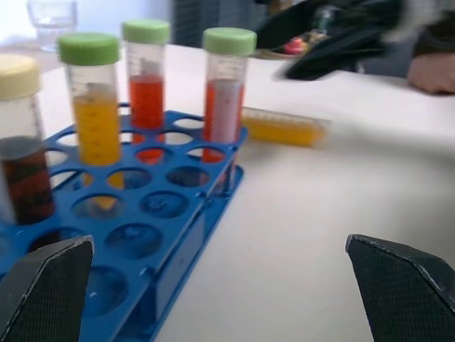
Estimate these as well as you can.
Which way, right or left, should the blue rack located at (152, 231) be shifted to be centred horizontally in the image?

Right.

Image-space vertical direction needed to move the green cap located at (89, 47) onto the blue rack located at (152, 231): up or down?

Down.

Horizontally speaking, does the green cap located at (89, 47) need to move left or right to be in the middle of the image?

Right.

